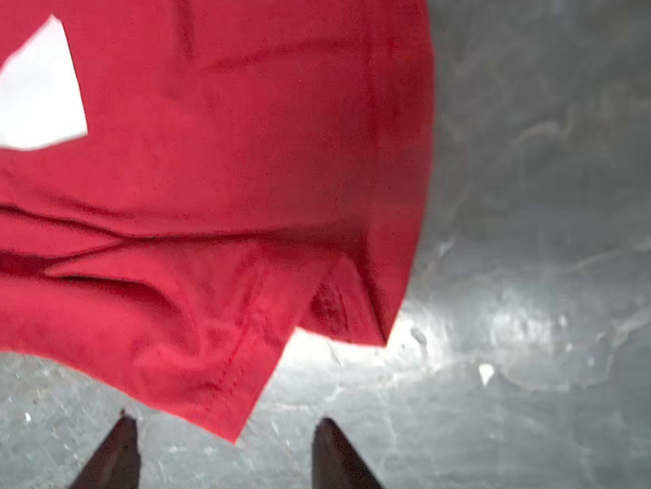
Pixel (412, 109) lies at roughly 13.4 cm from the camera.
From the viewpoint of this photo, pixel (207, 21) is 13.1 cm away.
Pixel (522, 144) lies at roughly 13.4 cm from the camera.
The real-world distance between pixel (365, 283) and pixel (584, 123) is approximately 7.8 cm.
From the lens, pixel (365, 283) is about 15.1 cm away.
